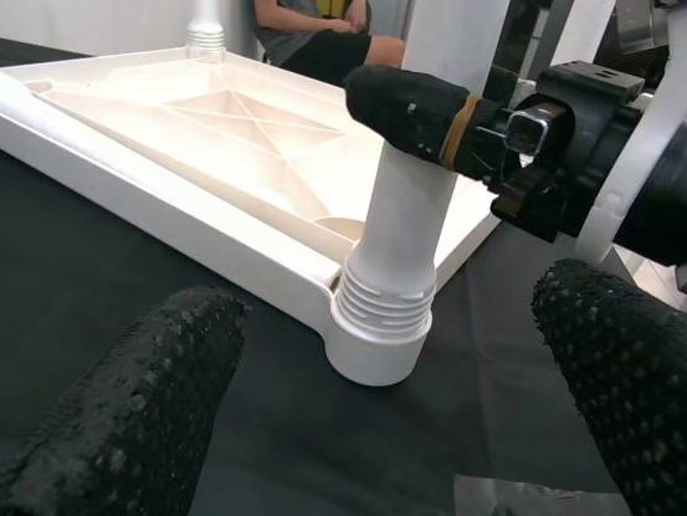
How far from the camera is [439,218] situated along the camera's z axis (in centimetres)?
22.9

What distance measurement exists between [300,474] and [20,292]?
0.658 feet

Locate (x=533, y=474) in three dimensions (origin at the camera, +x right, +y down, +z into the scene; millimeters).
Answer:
(91, 104, 240)

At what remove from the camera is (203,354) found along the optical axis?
0.081m

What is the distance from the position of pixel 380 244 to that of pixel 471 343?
120 mm

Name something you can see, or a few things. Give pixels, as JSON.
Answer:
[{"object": "upturned tabletop", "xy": [196, 115]}]

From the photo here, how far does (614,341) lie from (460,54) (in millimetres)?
139

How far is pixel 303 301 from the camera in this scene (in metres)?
0.291

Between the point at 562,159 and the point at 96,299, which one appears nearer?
the point at 562,159

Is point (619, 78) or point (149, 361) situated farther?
point (619, 78)

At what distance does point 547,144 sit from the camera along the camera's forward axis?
16.2 centimetres

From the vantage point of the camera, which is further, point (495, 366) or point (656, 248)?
point (495, 366)

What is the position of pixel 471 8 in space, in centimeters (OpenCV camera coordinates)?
(4.5, -8.8, 17.7)

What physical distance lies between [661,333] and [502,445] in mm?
204

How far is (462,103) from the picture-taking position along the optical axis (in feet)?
0.591

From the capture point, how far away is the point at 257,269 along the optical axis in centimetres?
30.2

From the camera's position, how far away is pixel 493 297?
1.199ft

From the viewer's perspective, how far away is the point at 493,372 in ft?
0.974
